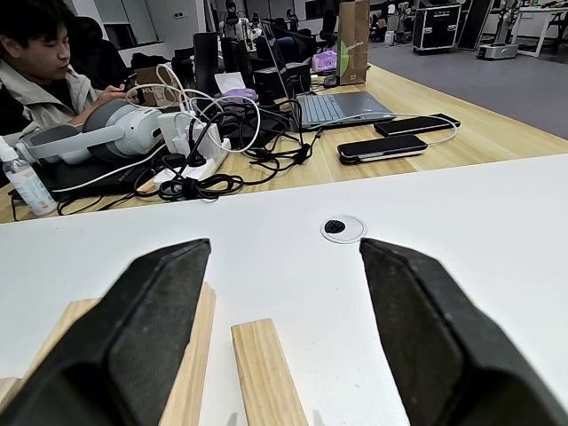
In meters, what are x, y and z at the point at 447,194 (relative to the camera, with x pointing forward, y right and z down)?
(0.382, 0.232, -0.048)

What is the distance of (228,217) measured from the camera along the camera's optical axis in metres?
0.401

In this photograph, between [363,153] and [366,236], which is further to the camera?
[363,153]

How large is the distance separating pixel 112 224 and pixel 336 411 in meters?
0.409

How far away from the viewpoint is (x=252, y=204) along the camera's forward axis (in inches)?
16.69

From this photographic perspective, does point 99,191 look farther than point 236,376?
Yes

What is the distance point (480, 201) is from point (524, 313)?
0.594ft

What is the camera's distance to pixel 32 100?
83.4cm

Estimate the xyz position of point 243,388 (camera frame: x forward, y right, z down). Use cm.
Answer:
(18.8, -2.8, 11.1)

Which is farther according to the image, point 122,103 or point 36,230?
point 122,103

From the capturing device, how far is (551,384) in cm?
18.5

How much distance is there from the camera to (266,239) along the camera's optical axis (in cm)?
35.0

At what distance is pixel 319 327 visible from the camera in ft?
0.788

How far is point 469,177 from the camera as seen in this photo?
41.2 cm

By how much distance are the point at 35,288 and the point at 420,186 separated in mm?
531

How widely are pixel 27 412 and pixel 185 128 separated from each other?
1.888ft

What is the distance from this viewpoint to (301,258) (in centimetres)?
31.4

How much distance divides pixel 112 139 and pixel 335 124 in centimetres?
51.5

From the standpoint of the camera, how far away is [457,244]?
303mm

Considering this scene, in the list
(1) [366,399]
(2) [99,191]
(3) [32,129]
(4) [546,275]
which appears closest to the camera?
(1) [366,399]

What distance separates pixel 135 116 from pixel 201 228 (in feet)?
1.161

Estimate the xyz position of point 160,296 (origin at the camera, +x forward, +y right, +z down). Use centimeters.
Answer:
(6.5, -3.0, 1.7)

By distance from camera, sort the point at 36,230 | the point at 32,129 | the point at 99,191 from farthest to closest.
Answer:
the point at 32,129
the point at 99,191
the point at 36,230
